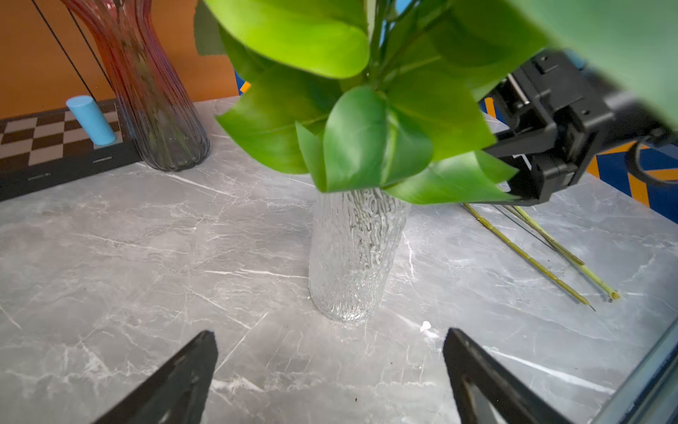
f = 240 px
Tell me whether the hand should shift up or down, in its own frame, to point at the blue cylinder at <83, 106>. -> In the end effector's frame, the vertical direction toward the blue cylinder at <83, 106> is up.
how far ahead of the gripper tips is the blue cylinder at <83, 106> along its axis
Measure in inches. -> The forward offset of the blue cylinder at <83, 106> from the gripper's fingertips along the gripper's pointing direction is 11.0in.
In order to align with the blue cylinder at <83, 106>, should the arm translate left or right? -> To line up with the blue cylinder at <83, 106>, the gripper must shift left.
